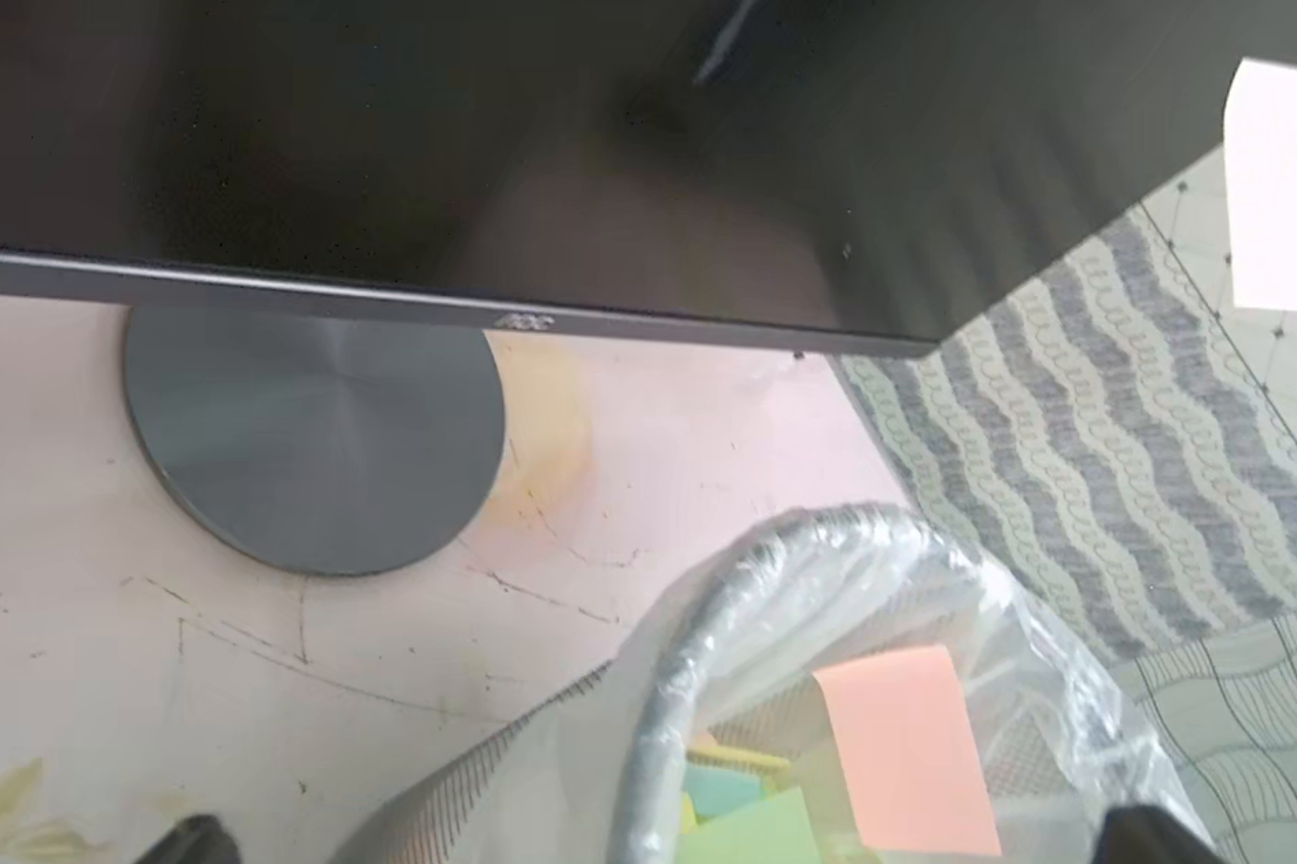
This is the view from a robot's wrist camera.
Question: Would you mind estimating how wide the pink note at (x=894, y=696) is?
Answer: Looks like 4.9 centimetres.

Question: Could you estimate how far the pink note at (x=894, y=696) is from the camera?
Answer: Close to 32.0 centimetres.

